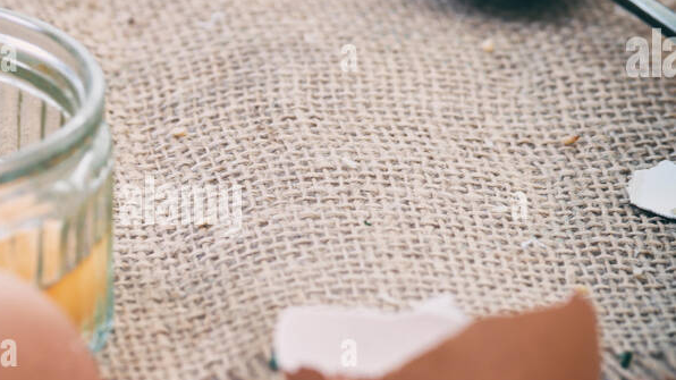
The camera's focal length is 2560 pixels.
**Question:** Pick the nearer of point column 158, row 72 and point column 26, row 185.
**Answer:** Point column 26, row 185.

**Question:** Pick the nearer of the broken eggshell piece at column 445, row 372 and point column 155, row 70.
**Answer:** The broken eggshell piece at column 445, row 372.

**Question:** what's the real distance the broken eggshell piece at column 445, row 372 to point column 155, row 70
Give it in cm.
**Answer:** Approximately 12.8 cm.

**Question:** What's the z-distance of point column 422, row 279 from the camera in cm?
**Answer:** Approximately 44.8 cm.

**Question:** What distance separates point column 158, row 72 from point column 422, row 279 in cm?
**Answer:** Approximately 8.5 cm.

